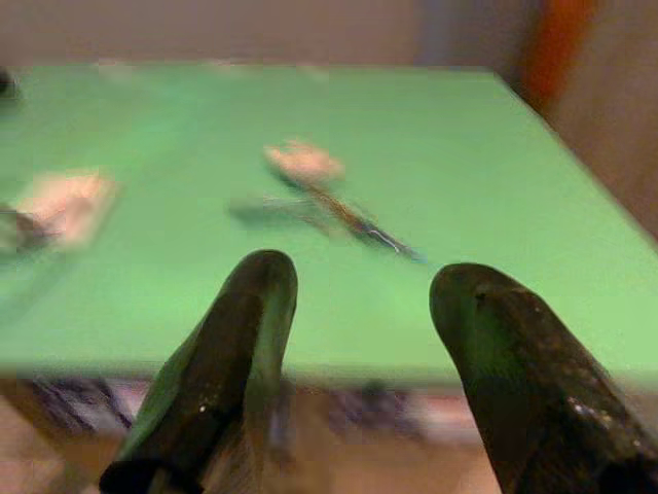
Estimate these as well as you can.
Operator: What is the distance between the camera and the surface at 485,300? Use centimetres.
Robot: 7.6 cm
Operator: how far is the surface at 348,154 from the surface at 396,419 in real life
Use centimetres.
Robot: 21.7 cm
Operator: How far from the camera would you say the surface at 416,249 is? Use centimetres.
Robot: 25.9 cm
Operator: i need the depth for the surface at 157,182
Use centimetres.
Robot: 32.7 cm
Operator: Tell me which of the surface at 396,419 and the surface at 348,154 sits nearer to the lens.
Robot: The surface at 396,419
